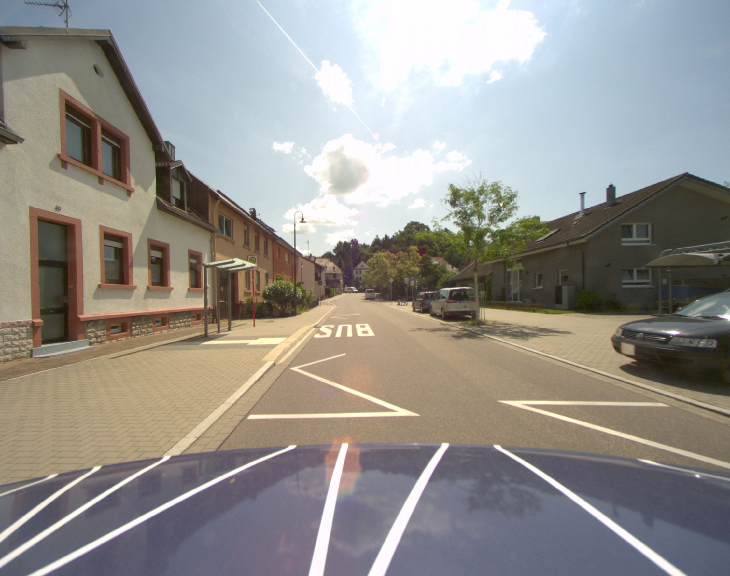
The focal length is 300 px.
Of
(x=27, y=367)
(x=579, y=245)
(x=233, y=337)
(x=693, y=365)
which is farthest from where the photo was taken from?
(x=579, y=245)

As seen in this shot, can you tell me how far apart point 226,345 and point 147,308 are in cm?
397

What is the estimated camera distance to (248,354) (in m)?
7.32

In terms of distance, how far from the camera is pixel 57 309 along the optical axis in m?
7.31

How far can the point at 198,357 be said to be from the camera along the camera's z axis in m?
7.07

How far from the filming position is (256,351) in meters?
7.81

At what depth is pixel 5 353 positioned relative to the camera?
5.79 m

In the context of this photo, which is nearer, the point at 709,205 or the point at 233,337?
the point at 233,337

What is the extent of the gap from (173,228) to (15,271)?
620cm

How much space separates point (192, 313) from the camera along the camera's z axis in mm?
13091

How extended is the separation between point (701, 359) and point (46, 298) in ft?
45.1

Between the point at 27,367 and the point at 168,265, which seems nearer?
the point at 27,367

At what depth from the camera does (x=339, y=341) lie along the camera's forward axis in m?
10.1

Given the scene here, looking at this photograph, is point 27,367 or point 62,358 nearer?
point 27,367

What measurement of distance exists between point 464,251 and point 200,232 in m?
12.5

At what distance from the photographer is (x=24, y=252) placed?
6.25 metres

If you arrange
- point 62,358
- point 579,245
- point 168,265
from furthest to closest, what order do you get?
1. point 579,245
2. point 168,265
3. point 62,358

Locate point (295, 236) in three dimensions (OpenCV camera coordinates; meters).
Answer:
(-4.73, -3.38, 19.48)

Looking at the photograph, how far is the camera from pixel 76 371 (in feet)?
19.3

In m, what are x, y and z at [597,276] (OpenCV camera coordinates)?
(14.41, -0.69, 19.64)

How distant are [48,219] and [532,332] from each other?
16.0 m

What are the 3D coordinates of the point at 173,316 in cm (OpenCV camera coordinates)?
(-793, 120, 1165)

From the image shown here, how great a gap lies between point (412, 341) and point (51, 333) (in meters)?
10.5
